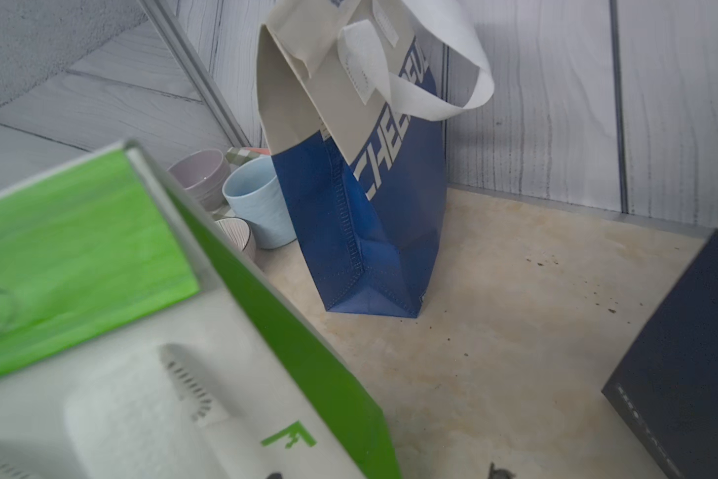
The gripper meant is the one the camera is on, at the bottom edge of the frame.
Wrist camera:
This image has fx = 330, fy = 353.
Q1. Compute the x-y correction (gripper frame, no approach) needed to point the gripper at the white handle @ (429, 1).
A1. right: 1.0 inches / up: 6.0 inches

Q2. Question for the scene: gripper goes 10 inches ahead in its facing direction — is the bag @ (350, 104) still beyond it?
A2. no

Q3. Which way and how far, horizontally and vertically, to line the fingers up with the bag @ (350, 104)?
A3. left: 1.1 inches / up: 3.6 inches

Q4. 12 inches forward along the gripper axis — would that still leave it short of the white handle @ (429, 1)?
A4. no

